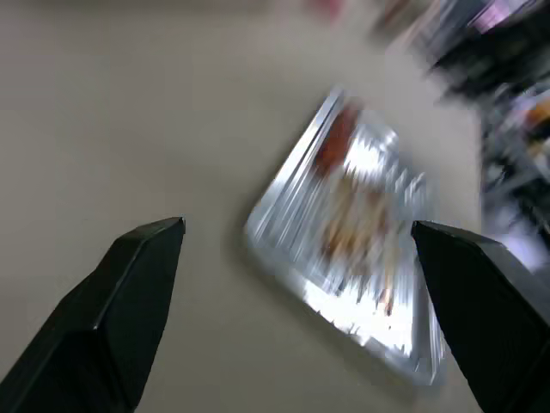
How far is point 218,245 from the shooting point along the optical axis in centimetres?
16.2

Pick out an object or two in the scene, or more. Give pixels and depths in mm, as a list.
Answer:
- tray [362, 249]: 231 mm

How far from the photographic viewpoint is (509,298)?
6.1 cm

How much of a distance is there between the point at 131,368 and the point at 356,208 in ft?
0.68

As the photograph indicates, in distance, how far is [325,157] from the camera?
257 millimetres

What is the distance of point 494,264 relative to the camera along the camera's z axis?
6.6 centimetres

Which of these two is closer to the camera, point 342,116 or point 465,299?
point 465,299

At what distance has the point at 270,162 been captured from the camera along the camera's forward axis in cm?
22.1

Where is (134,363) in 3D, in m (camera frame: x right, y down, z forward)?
(-0.028, 0.031, 0.067)

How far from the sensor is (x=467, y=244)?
2.93 inches

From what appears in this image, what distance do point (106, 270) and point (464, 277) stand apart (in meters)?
0.08

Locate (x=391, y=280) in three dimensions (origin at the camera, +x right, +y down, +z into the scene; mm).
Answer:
(80, 50, 232)

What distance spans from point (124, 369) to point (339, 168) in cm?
22.1

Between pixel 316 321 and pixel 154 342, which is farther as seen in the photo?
pixel 316 321

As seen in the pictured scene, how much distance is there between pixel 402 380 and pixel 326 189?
0.417ft

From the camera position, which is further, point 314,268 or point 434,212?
point 434,212

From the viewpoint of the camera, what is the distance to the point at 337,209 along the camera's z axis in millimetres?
236

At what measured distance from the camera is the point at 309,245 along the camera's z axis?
0.661ft
